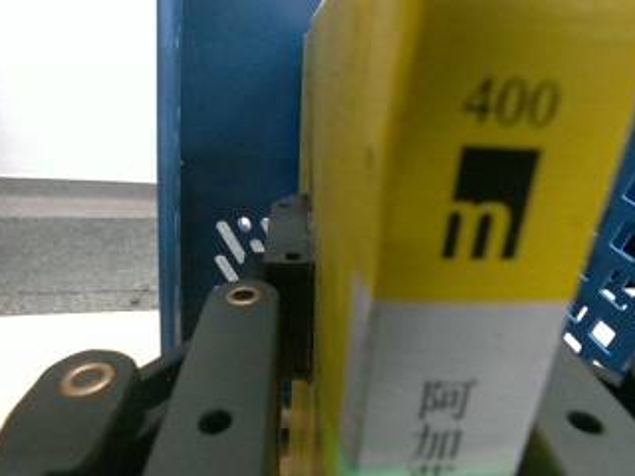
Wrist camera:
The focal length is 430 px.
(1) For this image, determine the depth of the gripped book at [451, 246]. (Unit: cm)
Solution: 4.2 centimetres
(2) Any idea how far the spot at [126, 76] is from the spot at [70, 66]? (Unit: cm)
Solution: 15.8 centimetres
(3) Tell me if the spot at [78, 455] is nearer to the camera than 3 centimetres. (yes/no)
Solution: no
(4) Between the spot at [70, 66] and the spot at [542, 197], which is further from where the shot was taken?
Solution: the spot at [70, 66]
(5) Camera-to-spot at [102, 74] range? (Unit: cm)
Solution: 133.2 centimetres
